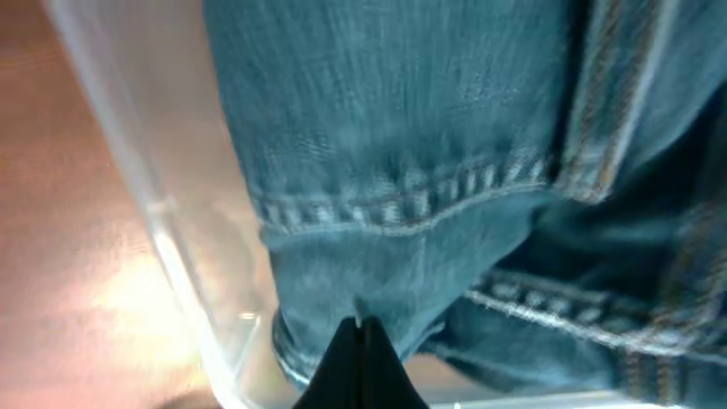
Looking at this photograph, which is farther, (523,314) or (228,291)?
(228,291)

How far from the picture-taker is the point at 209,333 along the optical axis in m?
0.281

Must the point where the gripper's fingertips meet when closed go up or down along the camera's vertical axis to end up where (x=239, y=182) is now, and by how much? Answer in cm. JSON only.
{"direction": "up", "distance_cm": 4.8}

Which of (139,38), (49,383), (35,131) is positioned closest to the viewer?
(139,38)

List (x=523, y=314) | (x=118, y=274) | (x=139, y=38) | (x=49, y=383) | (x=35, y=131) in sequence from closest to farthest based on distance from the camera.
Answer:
1. (x=523, y=314)
2. (x=139, y=38)
3. (x=35, y=131)
4. (x=118, y=274)
5. (x=49, y=383)

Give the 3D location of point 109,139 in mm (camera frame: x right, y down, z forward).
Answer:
(-153, -40, 219)

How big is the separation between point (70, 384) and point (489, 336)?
0.359 m

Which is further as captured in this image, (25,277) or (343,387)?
(25,277)

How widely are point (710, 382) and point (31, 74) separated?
32.0 cm

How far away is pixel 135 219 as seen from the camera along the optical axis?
24.1 centimetres

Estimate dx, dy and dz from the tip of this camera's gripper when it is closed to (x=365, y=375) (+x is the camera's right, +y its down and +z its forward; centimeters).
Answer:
(0.1, -0.3, -2.9)

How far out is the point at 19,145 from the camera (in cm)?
22.1

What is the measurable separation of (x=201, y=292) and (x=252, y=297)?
0.037 meters

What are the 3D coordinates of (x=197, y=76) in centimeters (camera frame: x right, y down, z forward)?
(-9.4, -7.2, 20.5)

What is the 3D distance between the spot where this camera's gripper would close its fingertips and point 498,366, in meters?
0.050

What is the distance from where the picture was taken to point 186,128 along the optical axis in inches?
8.53

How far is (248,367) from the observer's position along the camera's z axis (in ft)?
0.973

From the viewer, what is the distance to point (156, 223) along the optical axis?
0.795 ft

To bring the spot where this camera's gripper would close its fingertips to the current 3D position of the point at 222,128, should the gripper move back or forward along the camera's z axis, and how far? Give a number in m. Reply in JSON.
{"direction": "forward", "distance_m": 0.121}

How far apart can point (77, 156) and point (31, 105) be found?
0.035 m

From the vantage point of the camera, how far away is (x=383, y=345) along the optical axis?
0.076 meters

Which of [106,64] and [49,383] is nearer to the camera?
[106,64]

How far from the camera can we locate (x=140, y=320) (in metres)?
0.277

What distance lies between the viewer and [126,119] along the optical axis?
8.44 inches

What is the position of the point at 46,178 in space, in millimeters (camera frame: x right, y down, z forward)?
(-201, -17, 230)

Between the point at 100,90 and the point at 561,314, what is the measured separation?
0.819ft

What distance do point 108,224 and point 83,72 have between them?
9.6 cm
